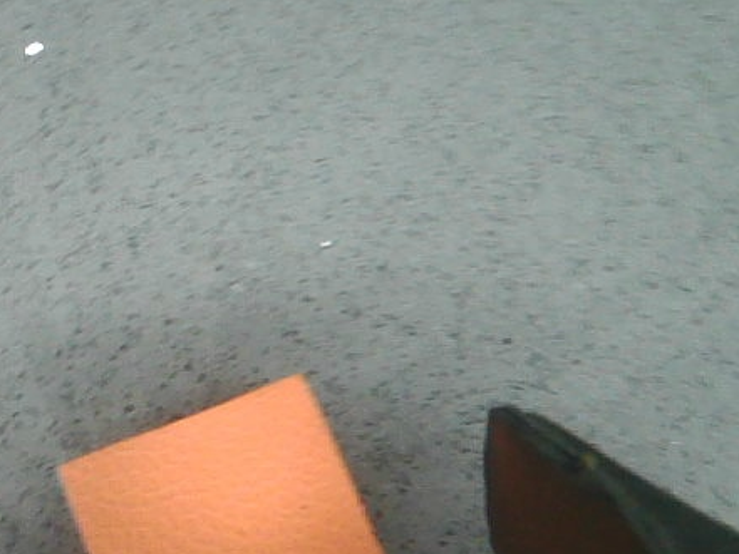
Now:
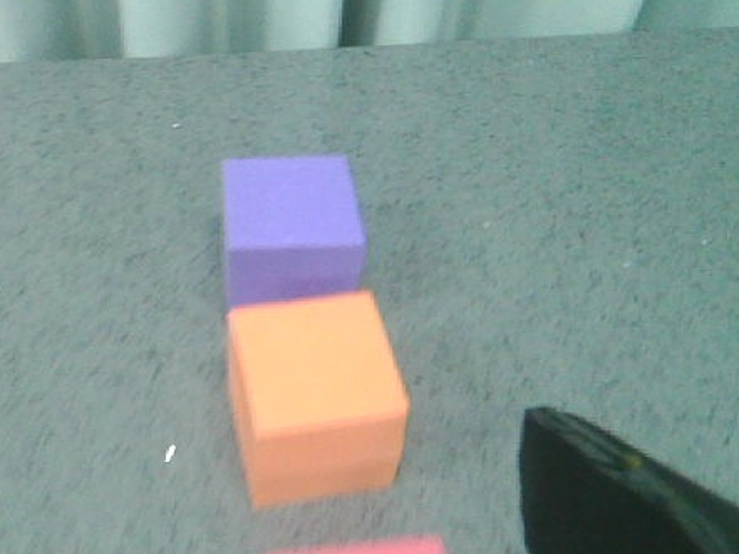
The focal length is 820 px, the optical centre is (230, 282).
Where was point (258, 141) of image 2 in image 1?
out of view
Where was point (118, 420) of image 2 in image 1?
out of view
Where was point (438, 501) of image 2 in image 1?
out of view
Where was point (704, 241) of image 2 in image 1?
[326, 252]
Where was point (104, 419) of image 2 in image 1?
out of view
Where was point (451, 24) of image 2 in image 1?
out of view
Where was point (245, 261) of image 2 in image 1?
out of view
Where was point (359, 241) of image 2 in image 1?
out of view
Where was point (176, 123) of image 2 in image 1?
out of view
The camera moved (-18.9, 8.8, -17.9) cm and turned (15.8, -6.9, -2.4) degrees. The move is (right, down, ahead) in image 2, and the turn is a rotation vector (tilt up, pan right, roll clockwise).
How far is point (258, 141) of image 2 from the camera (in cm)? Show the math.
Same point in image 1: out of view, so can't triangulate
Depth ≈ 49.4 cm
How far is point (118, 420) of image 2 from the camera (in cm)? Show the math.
Same point in image 1: out of view, so can't triangulate
Depth ≈ 36.7 cm
